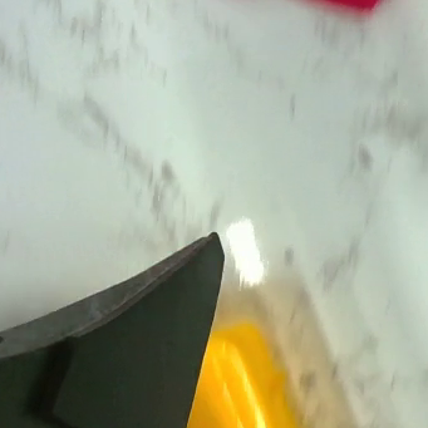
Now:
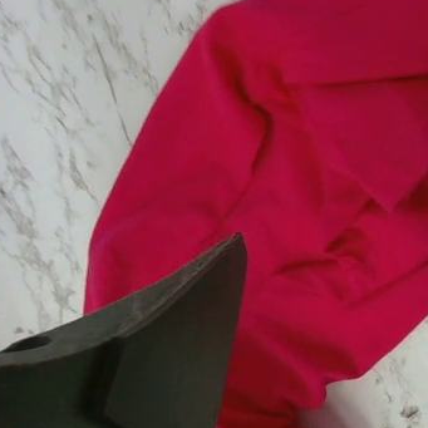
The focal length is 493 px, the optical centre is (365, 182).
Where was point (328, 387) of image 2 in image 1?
hidden
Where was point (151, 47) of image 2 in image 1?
[33, 44]
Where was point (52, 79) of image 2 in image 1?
out of view
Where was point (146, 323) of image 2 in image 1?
on the gripper
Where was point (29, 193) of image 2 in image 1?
out of view
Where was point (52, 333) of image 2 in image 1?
on the gripper
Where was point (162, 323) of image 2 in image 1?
on the gripper
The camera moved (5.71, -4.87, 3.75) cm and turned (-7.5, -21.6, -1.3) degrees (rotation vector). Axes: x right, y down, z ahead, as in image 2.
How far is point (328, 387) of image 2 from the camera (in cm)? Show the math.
Match in image 1: hidden, so can't triangulate
Depth ≈ 31.5 cm
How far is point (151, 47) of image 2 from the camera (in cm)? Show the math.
Match in image 1: (33, 44)
Lens distortion: too large to triangulate
Depth ≈ 32.2 cm
